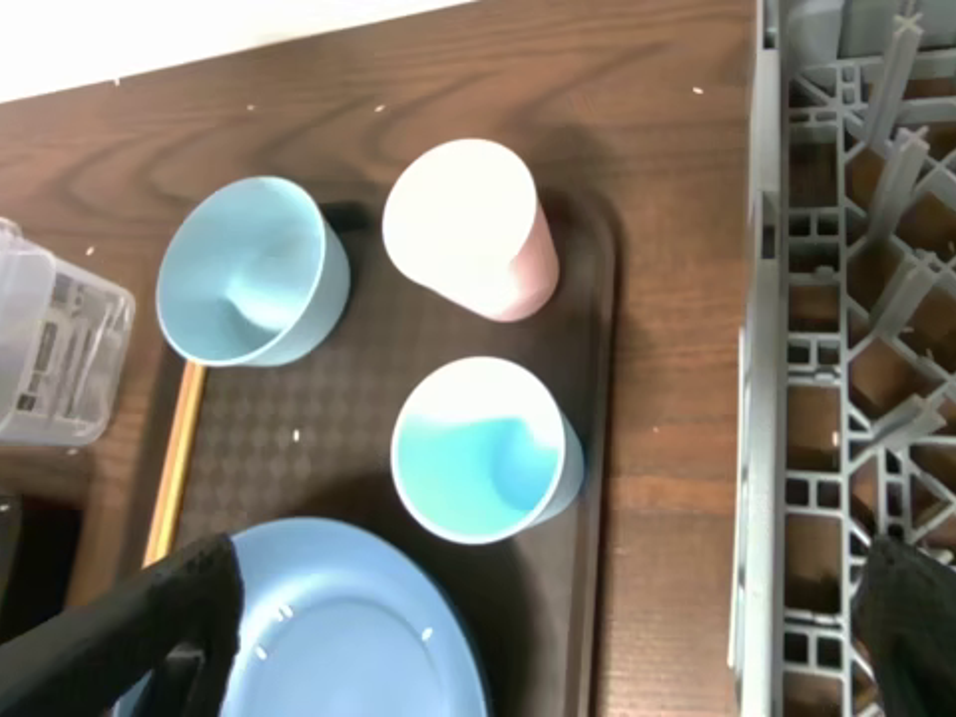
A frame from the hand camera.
The pale light-blue plastic cup at (488, 451) is located 25 cm from the end effector's fingertips.
